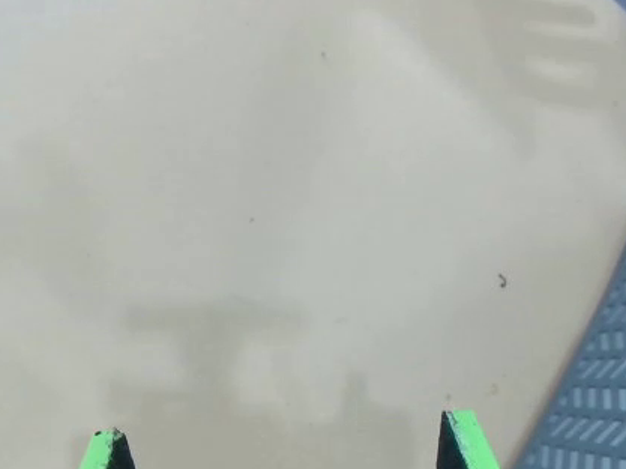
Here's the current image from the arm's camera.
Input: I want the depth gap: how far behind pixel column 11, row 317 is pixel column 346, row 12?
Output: 2.6 inches.
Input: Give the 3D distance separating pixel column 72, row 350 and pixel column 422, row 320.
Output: 6.5 inches.
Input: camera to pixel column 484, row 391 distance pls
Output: 10.1 inches.
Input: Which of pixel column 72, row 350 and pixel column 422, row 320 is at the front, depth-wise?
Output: Pixel column 72, row 350.
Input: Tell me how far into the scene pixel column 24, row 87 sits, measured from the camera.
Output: 9.6 inches.
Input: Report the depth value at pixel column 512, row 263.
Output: 10.8 inches.
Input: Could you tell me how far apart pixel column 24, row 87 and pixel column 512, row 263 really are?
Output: 10.5 inches.
